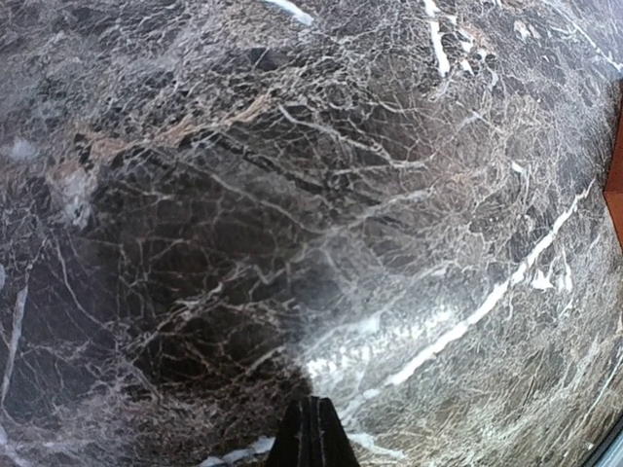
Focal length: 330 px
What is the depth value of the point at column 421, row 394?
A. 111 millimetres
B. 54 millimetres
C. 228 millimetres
A
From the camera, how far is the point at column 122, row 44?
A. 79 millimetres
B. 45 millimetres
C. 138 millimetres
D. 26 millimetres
A
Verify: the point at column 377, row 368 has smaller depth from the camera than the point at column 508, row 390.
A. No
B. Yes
B
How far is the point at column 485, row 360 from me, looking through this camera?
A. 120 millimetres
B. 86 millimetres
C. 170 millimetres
A
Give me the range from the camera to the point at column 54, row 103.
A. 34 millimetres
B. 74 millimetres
B
